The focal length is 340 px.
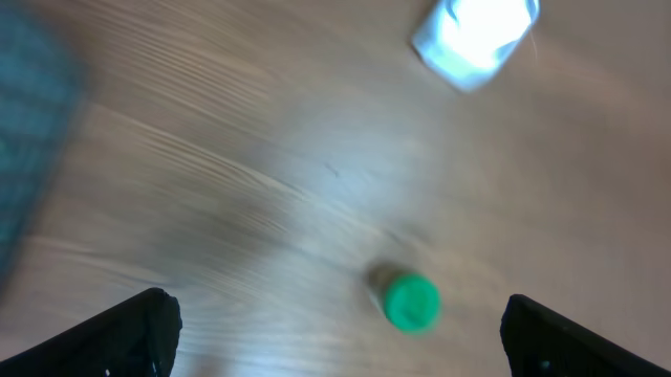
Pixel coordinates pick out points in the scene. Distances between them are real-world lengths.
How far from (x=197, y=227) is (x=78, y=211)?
135mm

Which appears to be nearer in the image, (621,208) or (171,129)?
(171,129)

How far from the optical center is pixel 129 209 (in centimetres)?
40.4

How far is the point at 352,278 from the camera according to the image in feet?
1.497

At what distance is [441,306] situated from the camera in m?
0.481

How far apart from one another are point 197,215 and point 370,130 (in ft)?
0.813

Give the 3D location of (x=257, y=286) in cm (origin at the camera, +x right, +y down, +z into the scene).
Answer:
(-10.1, 12.3, 43.3)

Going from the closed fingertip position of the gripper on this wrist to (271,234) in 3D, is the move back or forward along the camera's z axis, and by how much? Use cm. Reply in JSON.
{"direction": "forward", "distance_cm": 34.1}

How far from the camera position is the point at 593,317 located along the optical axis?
0.530 metres

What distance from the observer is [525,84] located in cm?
50.8

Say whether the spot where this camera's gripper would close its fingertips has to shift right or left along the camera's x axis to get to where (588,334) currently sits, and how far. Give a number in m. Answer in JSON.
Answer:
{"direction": "right", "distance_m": 0.053}

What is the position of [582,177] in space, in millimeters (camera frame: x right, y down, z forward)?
(383, -19, 527)

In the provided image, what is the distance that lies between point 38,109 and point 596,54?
75.7cm

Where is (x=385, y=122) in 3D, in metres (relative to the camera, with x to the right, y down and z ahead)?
(0.066, -0.092, 0.465)

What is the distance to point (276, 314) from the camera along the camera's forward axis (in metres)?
0.437

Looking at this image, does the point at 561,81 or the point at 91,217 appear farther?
the point at 561,81

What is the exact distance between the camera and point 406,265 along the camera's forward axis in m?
0.471

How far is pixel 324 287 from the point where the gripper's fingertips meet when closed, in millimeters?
367

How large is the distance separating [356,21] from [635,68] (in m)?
0.466

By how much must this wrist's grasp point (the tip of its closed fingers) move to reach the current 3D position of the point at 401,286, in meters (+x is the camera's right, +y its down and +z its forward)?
(0.073, 0.075, 0.288)

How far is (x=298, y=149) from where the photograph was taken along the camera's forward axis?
44.3 centimetres

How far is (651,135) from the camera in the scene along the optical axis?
55.3 centimetres

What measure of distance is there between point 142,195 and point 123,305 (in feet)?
1.233

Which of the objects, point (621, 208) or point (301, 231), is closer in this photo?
point (301, 231)

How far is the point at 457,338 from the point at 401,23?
45.3 cm
